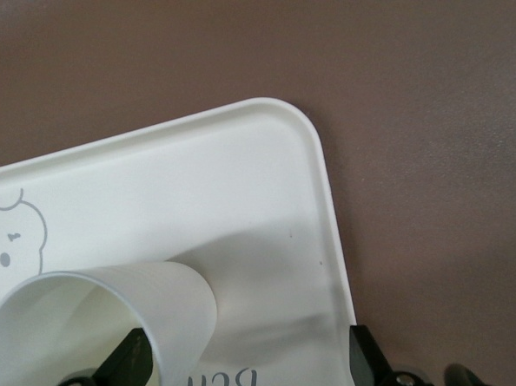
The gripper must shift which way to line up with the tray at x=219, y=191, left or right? left
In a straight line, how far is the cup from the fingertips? 3.4 inches
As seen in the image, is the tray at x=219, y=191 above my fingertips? yes
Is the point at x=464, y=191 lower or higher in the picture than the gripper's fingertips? higher
